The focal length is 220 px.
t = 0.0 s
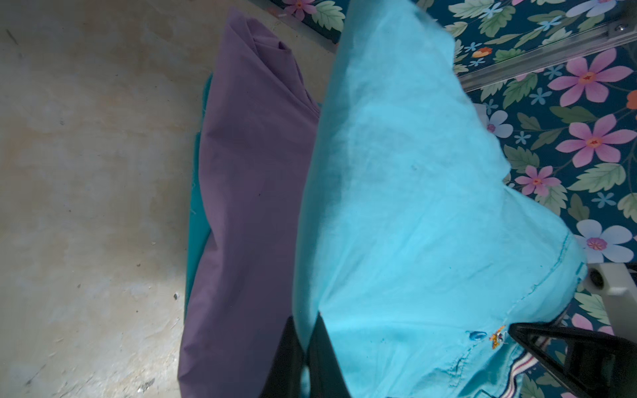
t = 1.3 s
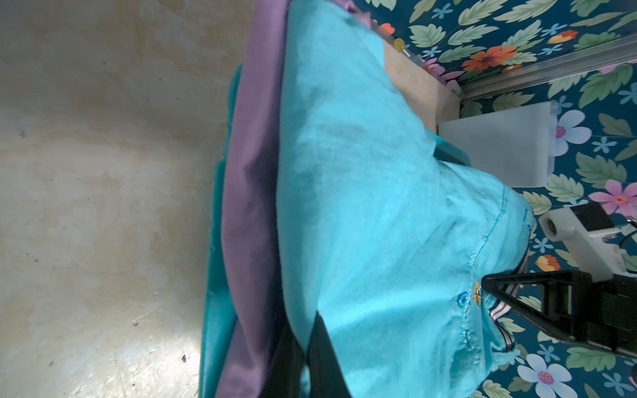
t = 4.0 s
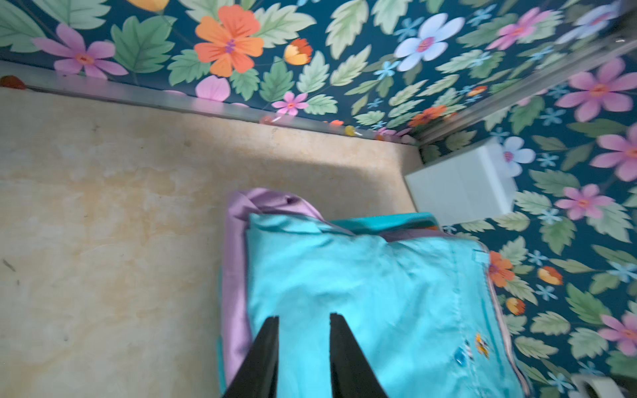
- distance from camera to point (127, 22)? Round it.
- About 20 centimeters
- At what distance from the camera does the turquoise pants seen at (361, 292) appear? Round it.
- About 19 centimeters
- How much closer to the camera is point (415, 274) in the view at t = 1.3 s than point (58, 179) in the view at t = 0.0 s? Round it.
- 4 centimeters
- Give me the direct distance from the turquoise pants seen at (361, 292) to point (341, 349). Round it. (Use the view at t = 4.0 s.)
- About 13 centimeters
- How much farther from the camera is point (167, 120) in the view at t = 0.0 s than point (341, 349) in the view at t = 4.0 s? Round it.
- 17 centimeters
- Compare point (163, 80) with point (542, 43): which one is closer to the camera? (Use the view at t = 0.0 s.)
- Point (163, 80)
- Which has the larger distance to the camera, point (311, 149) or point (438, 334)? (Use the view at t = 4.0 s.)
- Point (311, 149)
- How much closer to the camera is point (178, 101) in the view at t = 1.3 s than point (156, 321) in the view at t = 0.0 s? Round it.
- 6 centimeters
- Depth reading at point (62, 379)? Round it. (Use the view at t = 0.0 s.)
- About 19 centimeters
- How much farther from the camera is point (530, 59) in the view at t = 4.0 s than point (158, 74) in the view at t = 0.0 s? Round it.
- 19 centimeters
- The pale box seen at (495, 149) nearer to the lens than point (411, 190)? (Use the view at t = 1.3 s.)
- No
